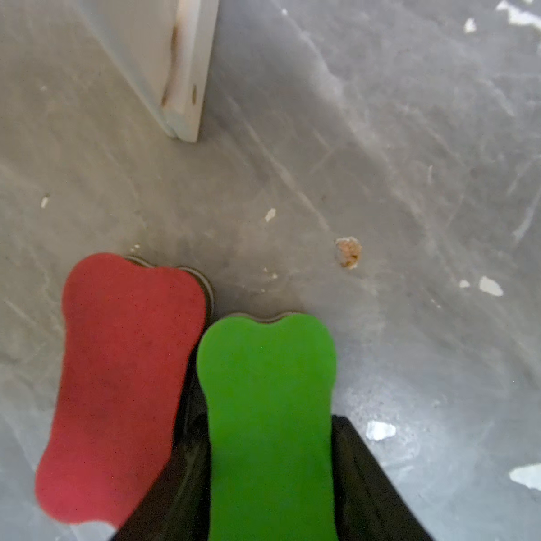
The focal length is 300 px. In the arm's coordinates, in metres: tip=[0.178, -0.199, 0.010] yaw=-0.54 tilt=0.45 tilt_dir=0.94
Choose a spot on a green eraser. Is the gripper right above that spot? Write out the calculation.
Green eraser: at (268, 364)
Spot straight below the gripper: (266, 432)
Error right in the picture: about 0.000 m
Error up in the picture: about 0.023 m
Picture right, in the arm's axes = (cos(yaw), sin(yaw)) = (cos(-0.54), sin(-0.54)) = (0.858, -0.514)
Picture up, in the arm's axes = (-sin(yaw), cos(yaw)) = (0.514, 0.858)
Move = error right * picture right + error up * picture up = 0.000 * (0.858, -0.514) + 0.023 * (0.514, 0.858) = (0.012, 0.020) m
Target = tip + move = (0.178, -0.199) + (0.012, 0.020) = (0.190, -0.179) m
Length of the move = sqrt(0.012^2 + 0.020^2) = 0.023 m
Lined up (within 0.02 m)? 0.023 >= 0.02, so no
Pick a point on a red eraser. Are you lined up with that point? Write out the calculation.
Red eraser: at (126, 375)
Spot straight below the gripper: (266, 432)
Error right in the picture: about -0.040 m
Error up in the picture: about 0.020 m
Picture right, in the arm's axes = (cos(yaw), sin(yaw)) = (cos(-0.54), sin(-0.54)) = (0.858, -0.514)
Picture up, in the arm's axes = (-sin(yaw), cos(yaw)) = (0.514, 0.858)
Move = error right * picture right + error up * picture up = -0.040 * (0.858, -0.514) + 0.020 * (0.514, 0.858) = (-0.024, 0.038) m
Target = tip + move = (0.178, -0.199) + (-0.024, 0.038) = (0.154, -0.161) m
Length of the move = sqrt((-0.024)^2 + 0.038^2) = 0.045 m
Lined up (within 0.02 m)? 0.045 >= 0.02, so no
